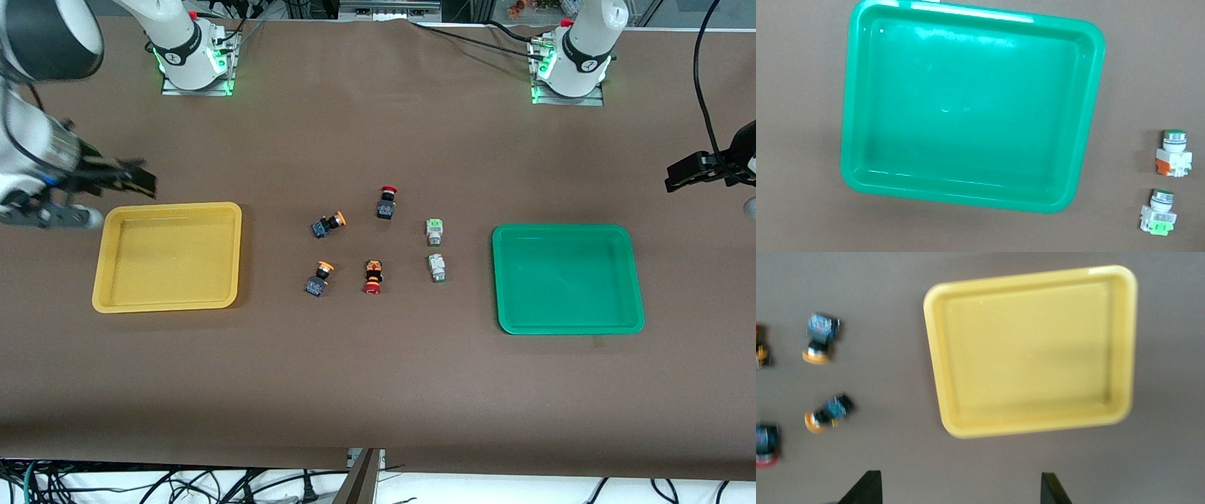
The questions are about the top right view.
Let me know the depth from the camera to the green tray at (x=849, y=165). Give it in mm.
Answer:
That's 543 millimeters.
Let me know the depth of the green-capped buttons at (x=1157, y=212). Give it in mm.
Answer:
That's 564 millimeters.
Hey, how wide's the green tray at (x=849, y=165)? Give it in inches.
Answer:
About 13.0 inches across.
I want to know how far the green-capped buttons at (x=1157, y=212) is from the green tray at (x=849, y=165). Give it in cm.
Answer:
Looks like 44.6 centimeters.
